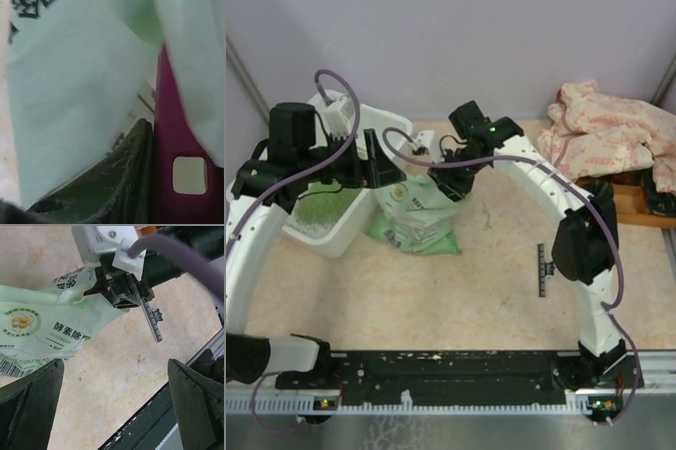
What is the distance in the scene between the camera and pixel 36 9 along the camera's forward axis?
12.3 cm

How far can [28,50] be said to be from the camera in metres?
0.12

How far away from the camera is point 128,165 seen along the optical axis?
0.336ft

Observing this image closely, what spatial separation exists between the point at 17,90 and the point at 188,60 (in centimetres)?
5.0

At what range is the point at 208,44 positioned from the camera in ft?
0.32

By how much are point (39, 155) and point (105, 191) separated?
0.116 feet

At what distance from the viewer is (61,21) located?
121mm

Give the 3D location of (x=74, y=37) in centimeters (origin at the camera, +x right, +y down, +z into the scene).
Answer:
(-1.0, -2.2, 12.1)

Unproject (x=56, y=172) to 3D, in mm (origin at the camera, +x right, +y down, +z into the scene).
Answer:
(-14, 16, 116)

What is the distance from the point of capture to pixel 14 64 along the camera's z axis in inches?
4.79

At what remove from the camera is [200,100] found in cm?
10.1

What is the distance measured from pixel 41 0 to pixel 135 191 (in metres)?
0.07

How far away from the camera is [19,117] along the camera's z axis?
0.12m

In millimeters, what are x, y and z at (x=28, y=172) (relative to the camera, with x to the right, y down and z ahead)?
(-21, 16, 117)

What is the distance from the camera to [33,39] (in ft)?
0.40
